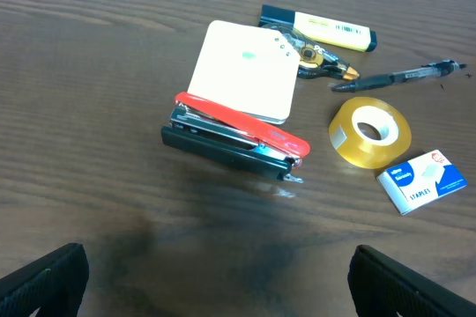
* **sideways and up-down fingertip shift to the stapler at pixel (211, 131):** Left 0.4 centimeters, up 0.2 centimeters.
* **fingers to the stapler at pixel (211, 131) forward along the approach axis:** 11.5 centimeters.
* **left or right from the fingertips to the tape roll:** Right.
* **the small blue-and-white box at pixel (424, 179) separation from fingertips:** 17.9 centimeters.
* **forward gap from the fingertips along the tool axis to the tape roll:** 11.5 centimeters.
